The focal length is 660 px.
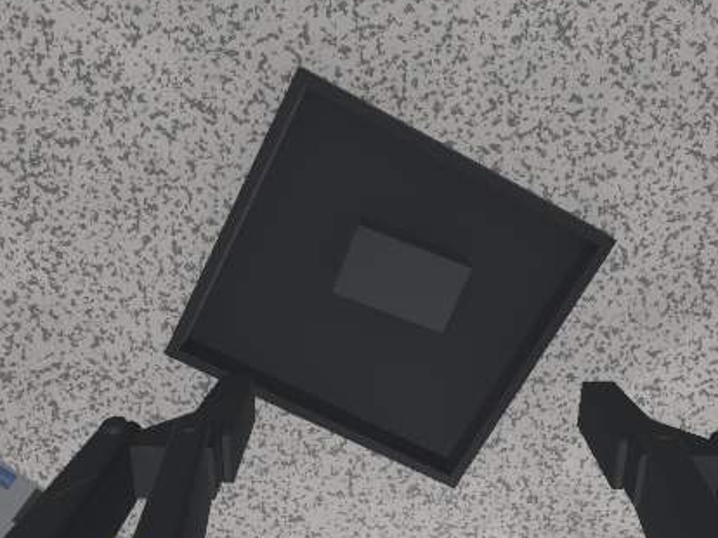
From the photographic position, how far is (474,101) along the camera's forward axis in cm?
24.5

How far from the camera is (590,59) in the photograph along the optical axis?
0.240 meters

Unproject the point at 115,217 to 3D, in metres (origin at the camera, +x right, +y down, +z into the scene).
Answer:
(-0.095, -0.020, 0.261)

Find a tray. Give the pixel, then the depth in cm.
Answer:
(352, 344), 27.0 cm

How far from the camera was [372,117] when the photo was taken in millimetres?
232

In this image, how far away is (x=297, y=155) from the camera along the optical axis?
0.249 m

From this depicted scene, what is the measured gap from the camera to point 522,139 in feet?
0.815

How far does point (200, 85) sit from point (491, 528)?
22.6cm

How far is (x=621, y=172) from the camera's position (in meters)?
0.251

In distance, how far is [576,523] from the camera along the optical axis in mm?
296

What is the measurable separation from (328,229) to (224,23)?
3.27 inches

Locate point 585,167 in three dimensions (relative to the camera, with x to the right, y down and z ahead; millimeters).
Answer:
(86, -39, 251)

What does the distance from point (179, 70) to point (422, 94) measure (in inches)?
3.51

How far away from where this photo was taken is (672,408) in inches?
10.96
